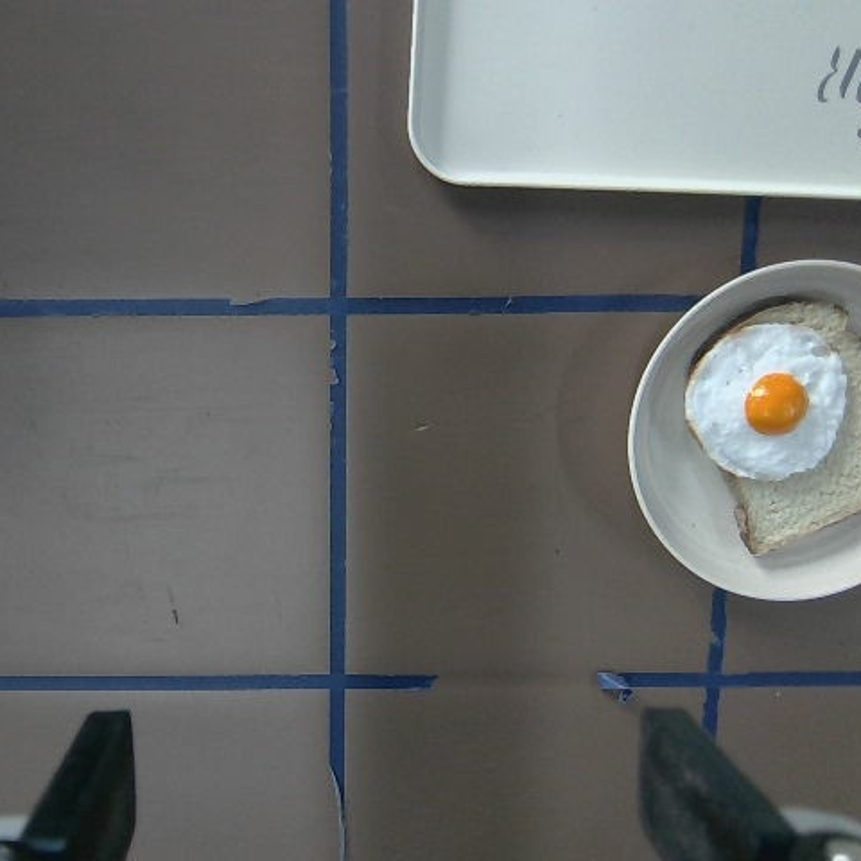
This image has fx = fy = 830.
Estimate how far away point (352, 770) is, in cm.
54.1
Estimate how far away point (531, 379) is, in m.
0.498
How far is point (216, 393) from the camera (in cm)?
50.0
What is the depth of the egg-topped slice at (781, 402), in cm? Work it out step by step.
Actual size ~ 9.0 cm
Opposite edges: (686, 402), (843, 402)
Size in the image = 843 - 686 = 157 px
Depth = focal length * actual size / size in the image = 830 * 9.0 / 157 = 47.6 cm
